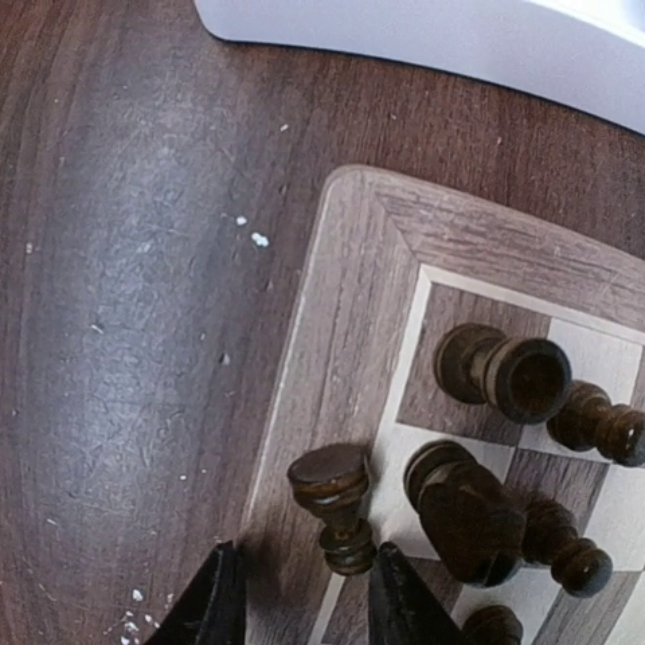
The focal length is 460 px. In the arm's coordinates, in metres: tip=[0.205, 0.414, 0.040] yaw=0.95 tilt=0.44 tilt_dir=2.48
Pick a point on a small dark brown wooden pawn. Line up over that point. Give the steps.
Small dark brown wooden pawn: pixel (328, 477)
Where the gripper would land: (305, 559)
Offset right in the picture ≈ 0.004 m
Offset up in the picture ≈ 0.025 m
Picture right, in the arm's axes = (cos(yaw), sin(yaw)) = (cos(0.95), sin(0.95)) = (0.582, 0.813)
Picture up, in the arm's axes = (-sin(yaw), cos(yaw)) = (-0.813, 0.582)
Move = offset right × picture right + offset up × picture up = 0.004 × (0.582, 0.813) + 0.025 × (-0.813, 0.582) = (-0.018, 0.018) m
Goal = tip + move = (0.205, 0.414) + (-0.018, 0.018) = (0.187, 0.432) m
Distance to move = √((-0.018)² + 0.018²) = 0.025 m
Already lined up (within 0.02 m)? 0.025 ≥ 0.02, so no
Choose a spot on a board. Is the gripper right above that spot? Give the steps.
Board: pixel (413, 258)
Where the gripper would land: (305, 559)
Offset right in the picture ≈ 0.023 m
Offset up in the picture ≈ 0.067 m
Picture right, in the arm's axes = (cos(yaw), sin(yaw)) = (cos(0.95), sin(0.95)) = (0.582, 0.813)
Picture up, in the arm's axes = (-sin(yaw), cos(yaw)) = (-0.813, 0.582)
Move = offset right × picture right + offset up × picture up = 0.023 × (0.582, 0.813) + 0.067 × (-0.813, 0.582) = (-0.041, 0.058) m
Goal = tip + move = (0.205, 0.414) + (-0.041, 0.058) = (0.164, 0.472) m
Distance to move = √((-0.041)² + 0.058²) = 0.071 m
Lined up (within 0.02 m)? 0.071 ≥ 0.02, so no
